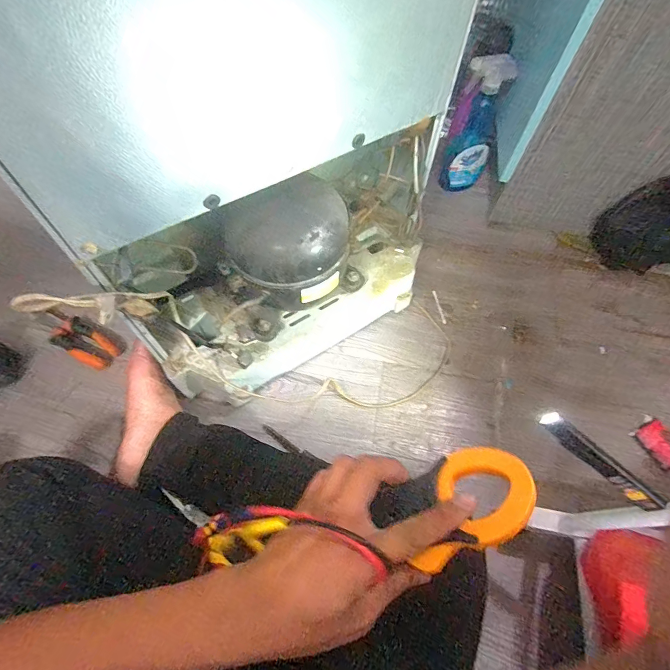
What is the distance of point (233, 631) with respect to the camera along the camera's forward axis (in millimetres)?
251

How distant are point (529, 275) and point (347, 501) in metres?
0.660

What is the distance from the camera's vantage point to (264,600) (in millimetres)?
255

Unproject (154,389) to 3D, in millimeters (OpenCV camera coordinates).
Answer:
(-256, 76, 560)

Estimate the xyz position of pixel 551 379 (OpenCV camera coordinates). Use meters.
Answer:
(0.361, 0.074, 0.661)

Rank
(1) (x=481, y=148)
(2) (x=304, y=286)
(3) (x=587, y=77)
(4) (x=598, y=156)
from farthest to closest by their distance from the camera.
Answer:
(1) (x=481, y=148)
(4) (x=598, y=156)
(3) (x=587, y=77)
(2) (x=304, y=286)

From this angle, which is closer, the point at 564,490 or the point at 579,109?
the point at 564,490

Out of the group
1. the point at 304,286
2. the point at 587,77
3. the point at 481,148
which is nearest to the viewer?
the point at 304,286

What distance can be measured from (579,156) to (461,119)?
0.229m

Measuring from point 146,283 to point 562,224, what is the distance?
0.785 meters

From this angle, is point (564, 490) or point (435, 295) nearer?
point (564, 490)

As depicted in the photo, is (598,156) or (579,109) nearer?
(579,109)

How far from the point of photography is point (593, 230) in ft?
2.609

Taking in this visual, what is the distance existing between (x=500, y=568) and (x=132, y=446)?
519 millimetres

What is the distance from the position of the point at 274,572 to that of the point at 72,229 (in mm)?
327

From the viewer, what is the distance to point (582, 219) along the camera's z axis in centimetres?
78.9

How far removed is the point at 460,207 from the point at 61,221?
729 millimetres

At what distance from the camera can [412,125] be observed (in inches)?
19.71

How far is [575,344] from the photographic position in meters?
0.697

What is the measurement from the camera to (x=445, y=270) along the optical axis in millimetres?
766

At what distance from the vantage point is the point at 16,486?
475 millimetres

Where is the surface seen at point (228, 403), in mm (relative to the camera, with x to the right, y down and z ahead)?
(-168, 108, 624)

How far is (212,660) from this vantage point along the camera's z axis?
24.7 cm
